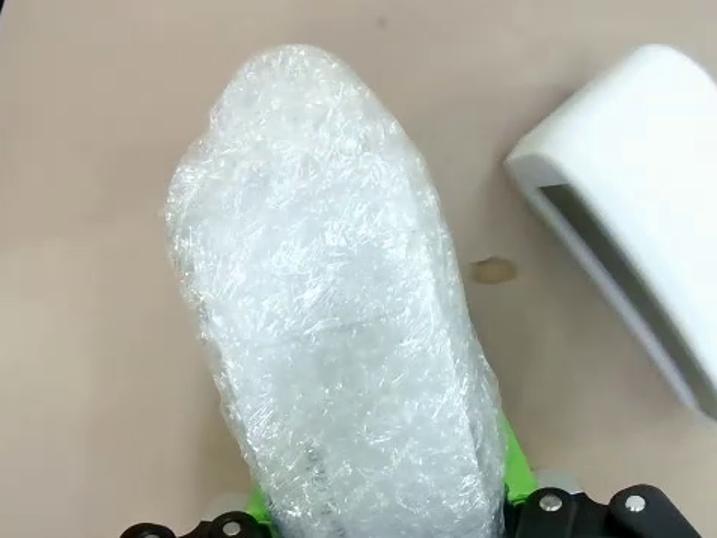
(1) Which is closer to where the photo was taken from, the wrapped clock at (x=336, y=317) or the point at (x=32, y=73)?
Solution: the wrapped clock at (x=336, y=317)
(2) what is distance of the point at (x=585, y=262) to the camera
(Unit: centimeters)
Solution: about 17.9 cm
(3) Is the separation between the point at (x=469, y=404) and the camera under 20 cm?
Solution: yes
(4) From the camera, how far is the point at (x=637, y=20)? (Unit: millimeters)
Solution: about 174 mm
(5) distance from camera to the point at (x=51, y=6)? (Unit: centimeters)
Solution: about 19.6 cm
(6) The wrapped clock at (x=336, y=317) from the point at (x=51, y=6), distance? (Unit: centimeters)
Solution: about 20.8 cm
